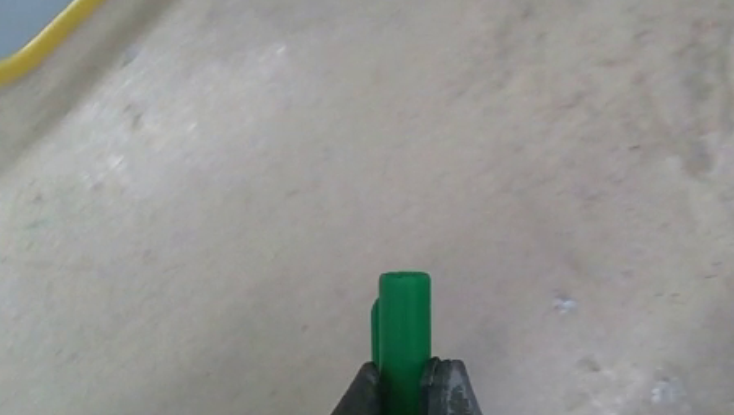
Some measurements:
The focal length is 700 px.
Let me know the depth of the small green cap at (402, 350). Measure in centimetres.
13.6 cm
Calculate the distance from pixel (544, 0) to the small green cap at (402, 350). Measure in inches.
6.6 in
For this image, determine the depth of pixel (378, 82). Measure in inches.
9.1 in
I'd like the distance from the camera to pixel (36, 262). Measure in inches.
7.8 in
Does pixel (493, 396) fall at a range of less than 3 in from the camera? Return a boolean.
false
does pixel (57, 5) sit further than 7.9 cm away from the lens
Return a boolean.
true
